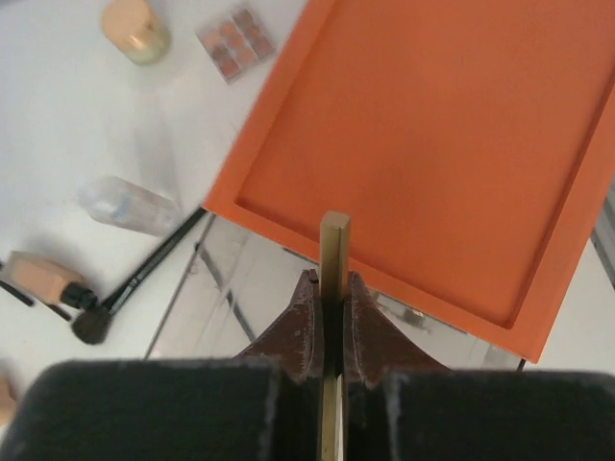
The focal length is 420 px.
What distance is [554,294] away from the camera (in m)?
0.16

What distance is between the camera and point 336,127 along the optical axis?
0.632 feet

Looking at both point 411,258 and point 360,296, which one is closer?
point 360,296

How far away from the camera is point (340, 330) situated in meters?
0.09

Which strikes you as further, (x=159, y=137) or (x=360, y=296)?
(x=159, y=137)

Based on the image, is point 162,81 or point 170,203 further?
point 162,81

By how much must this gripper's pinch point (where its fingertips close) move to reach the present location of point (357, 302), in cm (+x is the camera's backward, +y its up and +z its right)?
(3.9, -0.2, 0.4)

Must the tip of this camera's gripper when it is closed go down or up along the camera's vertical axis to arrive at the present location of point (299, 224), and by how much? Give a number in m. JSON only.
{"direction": "up", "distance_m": 0.020}

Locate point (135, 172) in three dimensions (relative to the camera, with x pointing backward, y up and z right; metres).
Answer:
(-0.458, 0.062, -0.183)

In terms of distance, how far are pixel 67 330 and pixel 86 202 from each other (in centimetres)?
18.1

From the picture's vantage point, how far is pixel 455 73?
183 millimetres

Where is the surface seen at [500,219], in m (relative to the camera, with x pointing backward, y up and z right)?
(-0.173, 0.005, 0.083)

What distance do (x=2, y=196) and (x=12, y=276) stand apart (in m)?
0.11

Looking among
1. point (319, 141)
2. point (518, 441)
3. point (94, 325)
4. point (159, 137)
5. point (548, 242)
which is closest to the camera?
point (518, 441)

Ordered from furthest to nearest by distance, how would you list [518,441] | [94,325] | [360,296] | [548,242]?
[94,325]
[548,242]
[360,296]
[518,441]

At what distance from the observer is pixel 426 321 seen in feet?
1.23

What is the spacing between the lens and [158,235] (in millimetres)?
434

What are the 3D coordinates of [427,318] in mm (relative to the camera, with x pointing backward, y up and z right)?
(-373, -81, 110)

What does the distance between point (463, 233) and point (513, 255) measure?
0.074ft

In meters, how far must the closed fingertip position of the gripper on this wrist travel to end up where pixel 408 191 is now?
0.06

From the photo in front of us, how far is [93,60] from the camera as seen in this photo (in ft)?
1.62

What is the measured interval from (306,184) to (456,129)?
0.07 metres

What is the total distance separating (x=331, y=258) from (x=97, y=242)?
41.7 cm

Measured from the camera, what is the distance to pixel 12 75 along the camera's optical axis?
51.1 cm

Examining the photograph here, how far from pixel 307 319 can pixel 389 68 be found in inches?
5.46

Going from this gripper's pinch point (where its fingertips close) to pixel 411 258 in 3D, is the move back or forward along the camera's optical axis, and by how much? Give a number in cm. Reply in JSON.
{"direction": "forward", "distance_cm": 2.9}

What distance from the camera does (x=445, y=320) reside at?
172 millimetres
